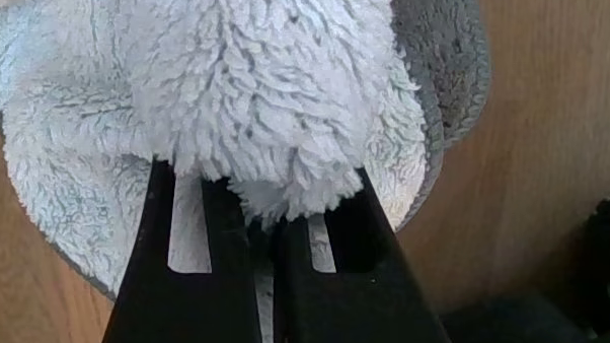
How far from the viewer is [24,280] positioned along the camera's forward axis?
535 mm

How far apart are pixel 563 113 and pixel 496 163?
0.203 ft

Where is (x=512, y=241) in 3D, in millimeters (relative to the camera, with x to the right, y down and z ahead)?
(166, 55, 595)

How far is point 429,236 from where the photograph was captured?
22.89 inches

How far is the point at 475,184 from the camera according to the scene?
562 millimetres

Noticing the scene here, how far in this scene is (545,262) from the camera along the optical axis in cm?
61.1

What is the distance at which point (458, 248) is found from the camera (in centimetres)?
59.2

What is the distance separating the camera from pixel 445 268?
601 millimetres

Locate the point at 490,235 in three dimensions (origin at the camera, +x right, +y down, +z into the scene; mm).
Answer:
(148, 51, 590)

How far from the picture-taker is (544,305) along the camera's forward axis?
0.521 meters

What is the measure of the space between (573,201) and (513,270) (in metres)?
0.077

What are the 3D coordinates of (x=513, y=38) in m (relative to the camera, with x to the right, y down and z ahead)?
(0.146, -0.097, 0.501)

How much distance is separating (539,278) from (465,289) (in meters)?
0.062

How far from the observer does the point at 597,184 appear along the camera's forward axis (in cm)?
57.9

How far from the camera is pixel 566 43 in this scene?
1.675ft
